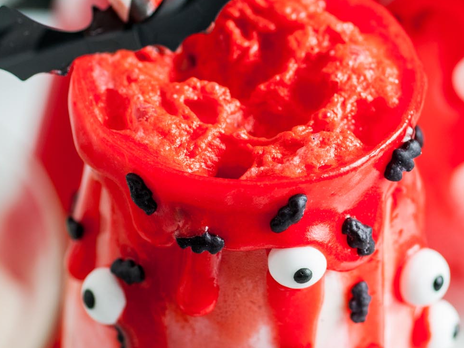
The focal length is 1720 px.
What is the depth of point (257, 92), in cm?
38.0
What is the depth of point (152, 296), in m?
0.379
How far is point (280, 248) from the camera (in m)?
0.362
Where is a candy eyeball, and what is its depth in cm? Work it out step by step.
Pixel: (297, 266)
Edges: (267, 264), (326, 267)
Span in the image = √((326 - 267)² + (267 - 264)²) = 59 px
Actual span ≈ 1.2 cm
Depth = focal length × actual span / span in the image = 1720 × 1.2 / 59 = 35.0 cm
